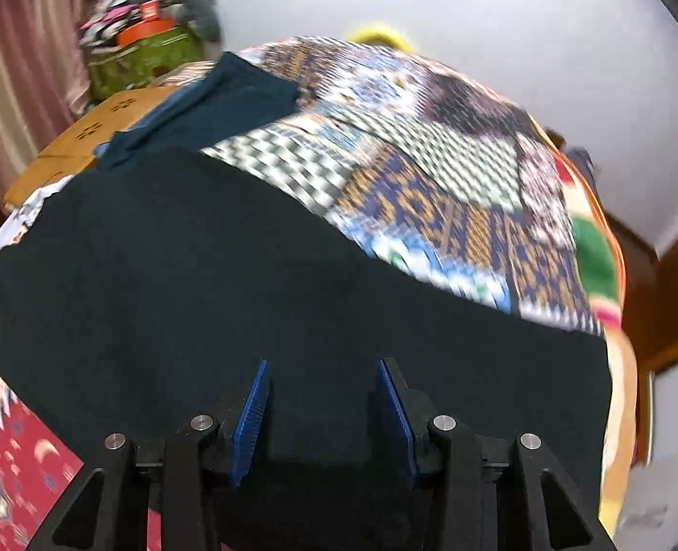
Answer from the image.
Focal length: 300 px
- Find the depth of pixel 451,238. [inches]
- 11.0 inches.
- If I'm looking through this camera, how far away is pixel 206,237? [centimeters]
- Pixel 206,237 sits about 17.6 centimeters away.
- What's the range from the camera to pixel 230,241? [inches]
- The depth is 7.1 inches.
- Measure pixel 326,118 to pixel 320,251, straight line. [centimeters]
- Best guess: 21.3 centimeters.
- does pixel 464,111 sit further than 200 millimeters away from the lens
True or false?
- True
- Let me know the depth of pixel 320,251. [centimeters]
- 19.4 centimeters from the camera.
